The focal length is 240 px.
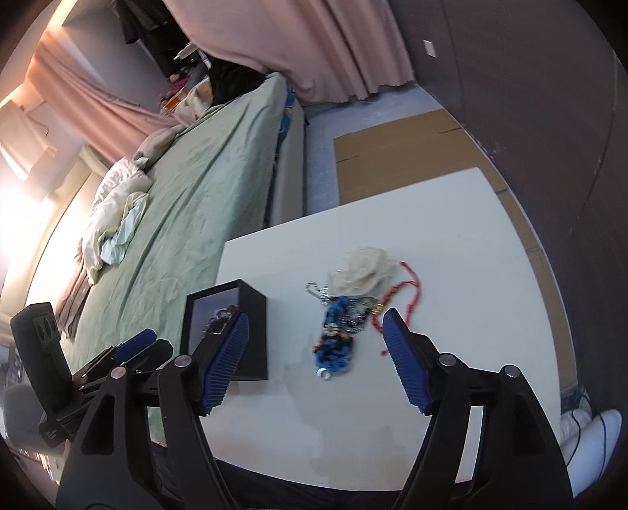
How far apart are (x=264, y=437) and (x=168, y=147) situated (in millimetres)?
1848

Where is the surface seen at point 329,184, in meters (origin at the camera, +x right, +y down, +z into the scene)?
(0.070, -0.314, 1.102)

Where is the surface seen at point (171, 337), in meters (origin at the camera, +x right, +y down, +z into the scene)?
(-0.266, 0.161, 0.372)

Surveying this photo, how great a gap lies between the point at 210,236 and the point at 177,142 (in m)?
1.322

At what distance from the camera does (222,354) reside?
0.082 meters

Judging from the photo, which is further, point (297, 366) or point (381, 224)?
point (381, 224)

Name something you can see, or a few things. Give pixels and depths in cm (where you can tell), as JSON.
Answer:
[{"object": "blue beads", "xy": [336, 339], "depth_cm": 23.6}, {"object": "box", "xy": [251, 326]}]

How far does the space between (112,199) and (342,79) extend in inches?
59.72

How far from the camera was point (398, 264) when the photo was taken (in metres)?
0.268

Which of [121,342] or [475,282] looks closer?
[475,282]

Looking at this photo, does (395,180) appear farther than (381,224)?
Yes

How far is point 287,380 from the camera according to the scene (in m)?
0.249

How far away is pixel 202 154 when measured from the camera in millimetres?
840

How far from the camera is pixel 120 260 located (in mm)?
745

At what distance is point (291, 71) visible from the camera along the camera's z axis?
4.020 feet

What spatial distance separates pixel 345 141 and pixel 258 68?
71.5 centimetres

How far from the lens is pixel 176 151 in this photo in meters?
1.192

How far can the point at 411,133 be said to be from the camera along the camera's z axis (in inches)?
41.23
